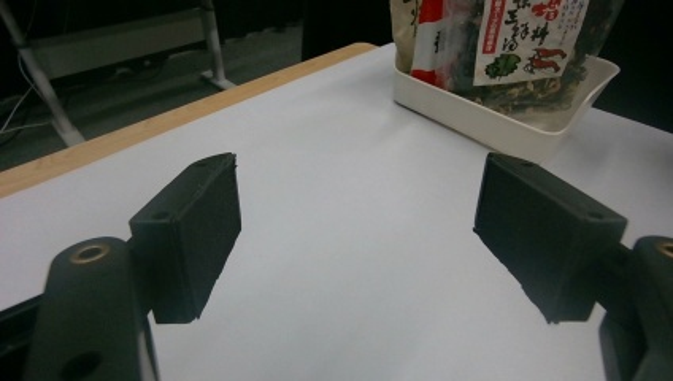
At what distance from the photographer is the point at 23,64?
129.1 centimetres

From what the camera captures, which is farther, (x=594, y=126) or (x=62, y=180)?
(x=594, y=126)

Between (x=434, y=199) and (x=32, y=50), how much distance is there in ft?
5.265

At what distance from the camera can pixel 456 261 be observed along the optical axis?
291mm

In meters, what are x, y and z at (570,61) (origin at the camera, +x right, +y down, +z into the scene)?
(0.265, -0.147, 0.386)

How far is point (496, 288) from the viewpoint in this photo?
274 mm

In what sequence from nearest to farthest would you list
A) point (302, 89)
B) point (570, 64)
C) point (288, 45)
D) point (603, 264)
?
1. point (603, 264)
2. point (570, 64)
3. point (302, 89)
4. point (288, 45)

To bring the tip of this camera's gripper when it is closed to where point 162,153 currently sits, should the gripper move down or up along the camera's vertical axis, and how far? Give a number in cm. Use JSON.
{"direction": "up", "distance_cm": 3.7}

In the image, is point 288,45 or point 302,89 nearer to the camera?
point 302,89

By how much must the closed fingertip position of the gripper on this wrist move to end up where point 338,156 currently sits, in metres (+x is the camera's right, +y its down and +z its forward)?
(-0.002, -0.034, 0.283)

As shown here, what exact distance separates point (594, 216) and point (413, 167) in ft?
1.033

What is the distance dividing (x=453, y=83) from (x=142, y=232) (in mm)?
425

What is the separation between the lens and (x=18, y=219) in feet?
0.964

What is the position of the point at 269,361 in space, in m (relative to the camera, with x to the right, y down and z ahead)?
(-0.044, 0.110, 0.222)

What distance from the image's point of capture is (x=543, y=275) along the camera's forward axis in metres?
0.083

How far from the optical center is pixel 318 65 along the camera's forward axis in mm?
615

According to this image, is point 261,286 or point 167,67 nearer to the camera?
point 261,286

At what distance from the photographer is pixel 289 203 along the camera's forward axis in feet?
1.081

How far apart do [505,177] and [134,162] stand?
0.371 metres

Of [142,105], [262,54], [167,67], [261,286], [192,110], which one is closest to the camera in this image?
[261,286]

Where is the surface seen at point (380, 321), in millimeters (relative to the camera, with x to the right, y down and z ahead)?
(31, 94, 247)

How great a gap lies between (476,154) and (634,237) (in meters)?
0.169

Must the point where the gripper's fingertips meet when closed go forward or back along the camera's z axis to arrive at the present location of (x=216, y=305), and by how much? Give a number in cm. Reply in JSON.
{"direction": "forward", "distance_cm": 14.0}

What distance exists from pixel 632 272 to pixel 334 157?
1.089 ft

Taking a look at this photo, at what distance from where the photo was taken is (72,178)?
0.336m

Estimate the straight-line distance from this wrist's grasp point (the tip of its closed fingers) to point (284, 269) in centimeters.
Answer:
18.6

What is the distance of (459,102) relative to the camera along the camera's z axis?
41.0 centimetres
